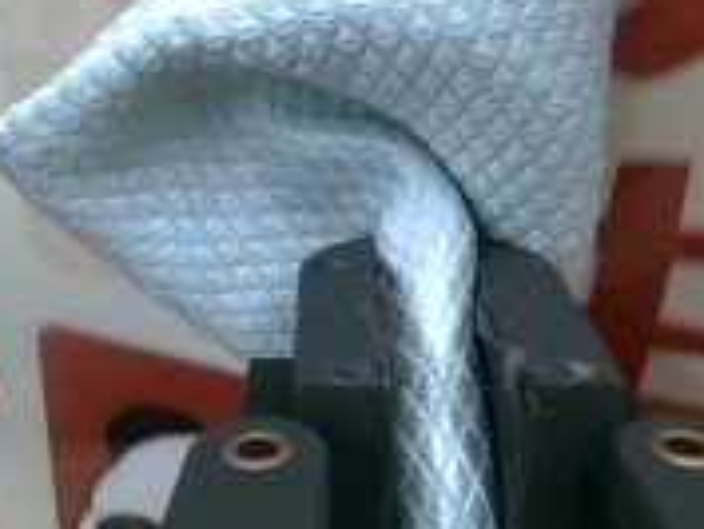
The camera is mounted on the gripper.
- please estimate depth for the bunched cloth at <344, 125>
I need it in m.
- 0.093 m
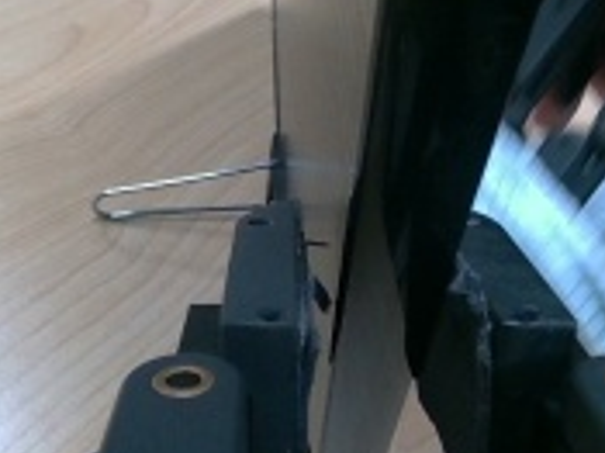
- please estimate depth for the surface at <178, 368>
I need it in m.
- 0.075 m
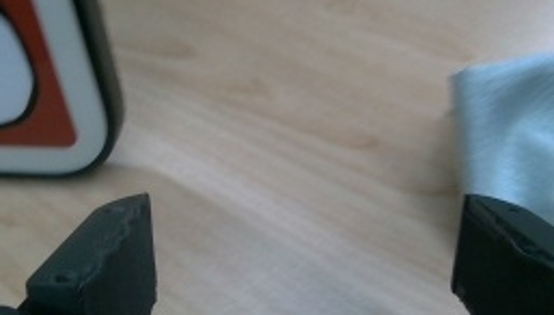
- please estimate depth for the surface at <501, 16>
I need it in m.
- 0.203 m
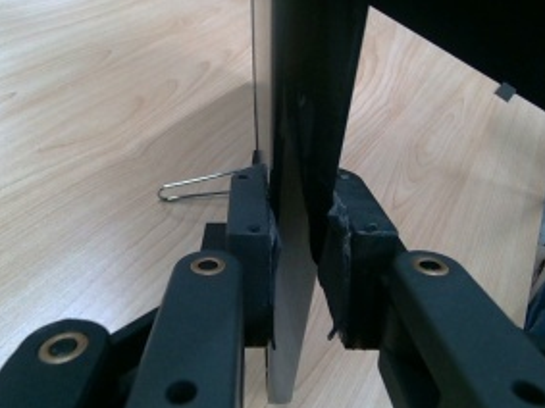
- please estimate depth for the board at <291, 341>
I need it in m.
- 0.156 m
